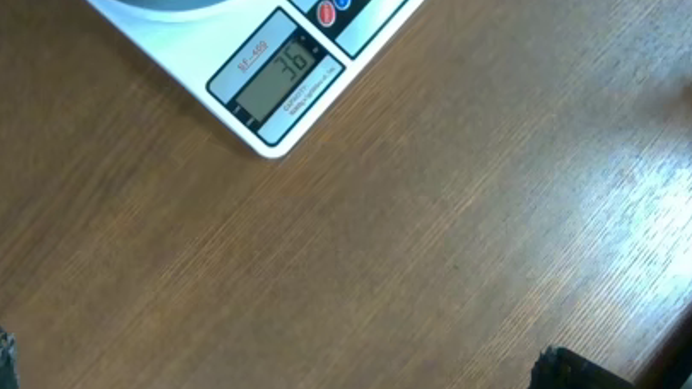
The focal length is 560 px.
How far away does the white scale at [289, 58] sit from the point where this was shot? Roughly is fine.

Roughly 330 mm.

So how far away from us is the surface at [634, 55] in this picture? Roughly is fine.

It's 380 mm away.

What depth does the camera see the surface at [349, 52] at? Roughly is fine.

About 339 mm.

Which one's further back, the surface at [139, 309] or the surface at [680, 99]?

That would be the surface at [680, 99].

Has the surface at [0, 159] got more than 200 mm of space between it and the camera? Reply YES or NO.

YES

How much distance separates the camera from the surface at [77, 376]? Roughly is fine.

Estimated at 315 mm.

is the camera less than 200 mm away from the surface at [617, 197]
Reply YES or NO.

NO

